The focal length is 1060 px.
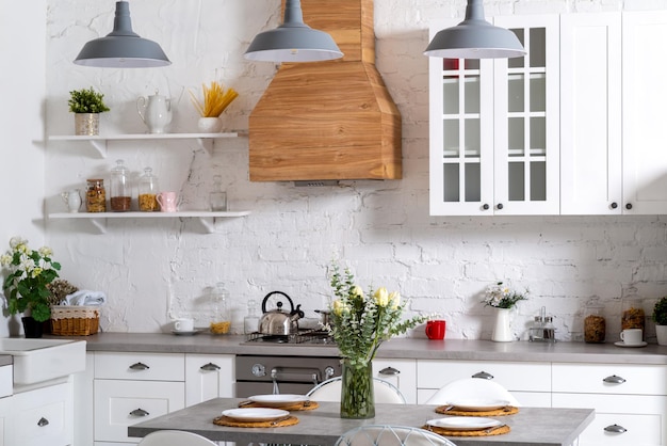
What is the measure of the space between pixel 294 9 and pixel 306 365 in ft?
6.57

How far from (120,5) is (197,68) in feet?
5.98

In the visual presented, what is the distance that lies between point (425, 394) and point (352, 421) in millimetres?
1459

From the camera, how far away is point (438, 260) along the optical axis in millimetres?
5590

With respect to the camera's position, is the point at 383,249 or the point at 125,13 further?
the point at 383,249

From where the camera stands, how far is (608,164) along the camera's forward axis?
5.03 meters

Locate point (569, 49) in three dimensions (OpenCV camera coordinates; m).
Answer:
(1.12, -0.82, 5.07)

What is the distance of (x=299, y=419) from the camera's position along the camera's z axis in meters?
3.67

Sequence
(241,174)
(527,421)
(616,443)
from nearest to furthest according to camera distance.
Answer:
(527,421), (616,443), (241,174)

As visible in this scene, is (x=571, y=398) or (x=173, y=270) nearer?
(x=571, y=398)

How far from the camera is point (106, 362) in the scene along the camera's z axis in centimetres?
544

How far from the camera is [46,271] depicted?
5.72 meters

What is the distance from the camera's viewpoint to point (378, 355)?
5094 mm

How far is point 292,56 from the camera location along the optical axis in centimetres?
393

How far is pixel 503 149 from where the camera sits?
514cm

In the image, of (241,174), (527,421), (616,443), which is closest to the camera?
(527,421)

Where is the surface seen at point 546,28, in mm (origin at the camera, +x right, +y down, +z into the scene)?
(1018, -931, 5098)

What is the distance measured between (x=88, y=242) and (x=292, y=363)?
161 cm

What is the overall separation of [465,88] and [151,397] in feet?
7.23

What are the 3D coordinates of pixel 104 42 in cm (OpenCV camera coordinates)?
(-86, -68, 398)

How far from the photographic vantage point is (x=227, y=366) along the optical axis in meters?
5.27

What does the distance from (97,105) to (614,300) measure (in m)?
2.96
